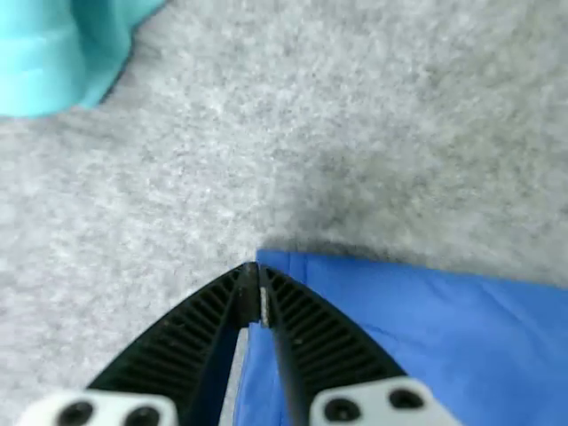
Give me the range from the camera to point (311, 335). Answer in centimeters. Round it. About 10 cm from the camera.
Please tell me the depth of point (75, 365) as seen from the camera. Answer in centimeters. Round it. 17 cm.
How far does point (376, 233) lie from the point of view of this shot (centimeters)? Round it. 14 cm or so.
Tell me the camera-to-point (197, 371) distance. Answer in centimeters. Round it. About 9 cm.
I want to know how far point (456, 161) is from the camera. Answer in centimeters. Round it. Around 13 cm.
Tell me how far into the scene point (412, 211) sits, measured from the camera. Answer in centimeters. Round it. 14 cm or so.
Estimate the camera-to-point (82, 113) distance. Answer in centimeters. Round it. I'd estimate 13 cm.
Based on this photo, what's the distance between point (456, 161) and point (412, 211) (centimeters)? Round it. Roughly 2 cm in a straight line.
